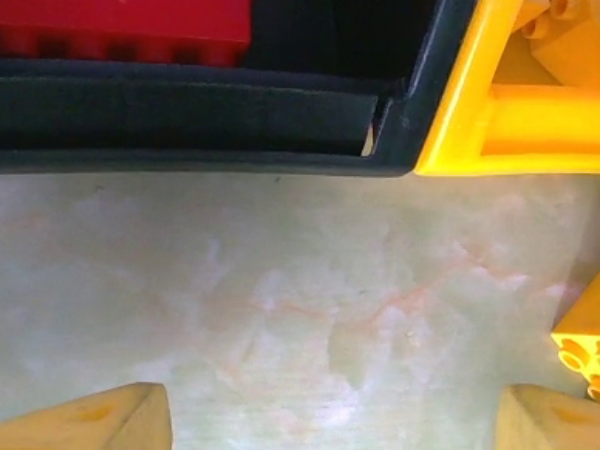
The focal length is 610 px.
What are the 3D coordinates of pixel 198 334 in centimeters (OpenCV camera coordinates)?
(-2.9, 3.1, 17.6)

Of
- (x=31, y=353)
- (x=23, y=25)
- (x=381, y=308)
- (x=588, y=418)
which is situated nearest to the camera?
(x=588, y=418)

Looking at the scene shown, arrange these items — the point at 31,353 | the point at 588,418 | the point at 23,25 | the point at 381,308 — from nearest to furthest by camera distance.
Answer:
the point at 588,418 → the point at 23,25 → the point at 31,353 → the point at 381,308

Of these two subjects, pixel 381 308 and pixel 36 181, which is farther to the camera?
pixel 381 308

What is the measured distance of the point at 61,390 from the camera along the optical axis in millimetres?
164

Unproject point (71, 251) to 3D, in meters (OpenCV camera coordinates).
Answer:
(-0.062, 0.007, 0.169)

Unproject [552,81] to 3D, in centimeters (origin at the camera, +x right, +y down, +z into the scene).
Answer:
(9.4, -5.3, 21.8)

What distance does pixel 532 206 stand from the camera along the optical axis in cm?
21.3

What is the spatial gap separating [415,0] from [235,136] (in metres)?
0.06

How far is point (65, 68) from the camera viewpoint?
0.13m

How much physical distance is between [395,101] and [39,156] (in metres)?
0.09

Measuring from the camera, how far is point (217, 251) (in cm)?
18.0

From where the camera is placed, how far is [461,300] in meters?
0.20

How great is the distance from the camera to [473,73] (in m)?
0.15

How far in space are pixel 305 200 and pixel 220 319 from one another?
0.04 meters

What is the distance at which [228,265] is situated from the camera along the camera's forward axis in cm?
18.0

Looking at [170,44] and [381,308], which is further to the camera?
[381,308]

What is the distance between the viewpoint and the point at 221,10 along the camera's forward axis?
0.502 ft

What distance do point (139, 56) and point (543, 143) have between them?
0.11 m

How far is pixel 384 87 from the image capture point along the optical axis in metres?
0.15

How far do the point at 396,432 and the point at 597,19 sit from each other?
0.14 meters

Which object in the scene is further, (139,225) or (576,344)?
(576,344)

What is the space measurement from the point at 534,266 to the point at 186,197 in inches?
4.77
